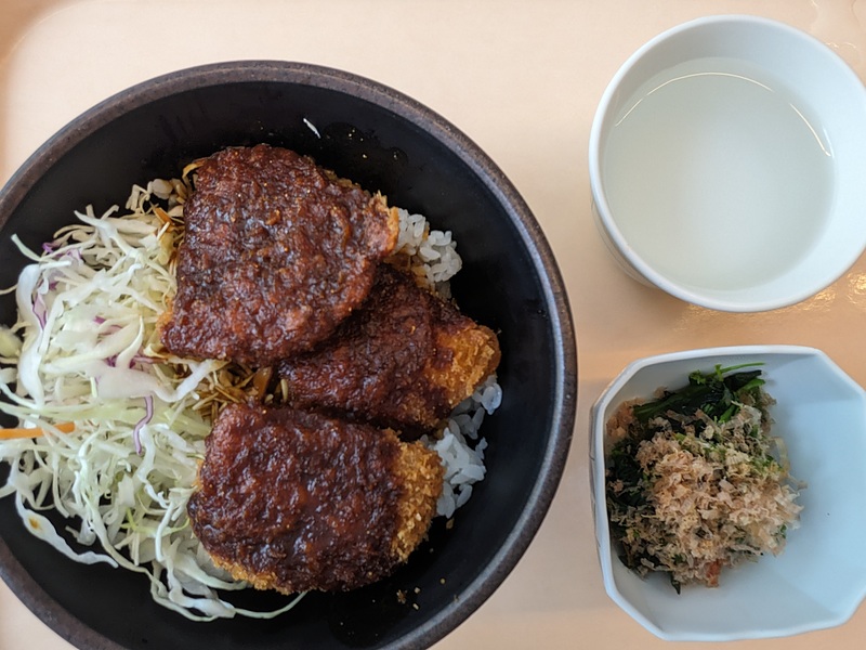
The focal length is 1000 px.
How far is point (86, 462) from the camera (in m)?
0.30
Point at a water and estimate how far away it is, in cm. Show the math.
Position in the image: (719, 176)
Edges: (637, 93), (799, 258)
Span in the image = √((799 − 637)² + (258 − 93)²) = 231 px
Physical span ≈ 7.8 cm
Distance from the camera = focal length × physical span ÷ span in the image = 1000 × 7.8 ÷ 231 = 33.8 cm
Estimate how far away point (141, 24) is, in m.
0.34
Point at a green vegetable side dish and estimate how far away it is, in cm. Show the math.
Position in the image: (699, 478)
Edges: (671, 584), (727, 367)
Span in the image = √((727 − 671)² + (584 − 367)²) = 224 px
Physical span ≈ 7.3 cm
Distance from the camera = focal length × physical span ÷ span in the image = 1000 × 7.3 ÷ 224 = 32.6 cm
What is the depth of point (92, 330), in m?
0.30
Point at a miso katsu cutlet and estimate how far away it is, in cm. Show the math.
Position in the image: (311, 499)
Edges: (194, 493), (434, 506)
Span in the image = √((434 − 194)² + (506 − 493)²) = 240 px
Physical span ≈ 6.9 cm
Distance from the camera = focal length × physical span ÷ span in the image = 1000 × 6.9 ÷ 240 = 28.8 cm
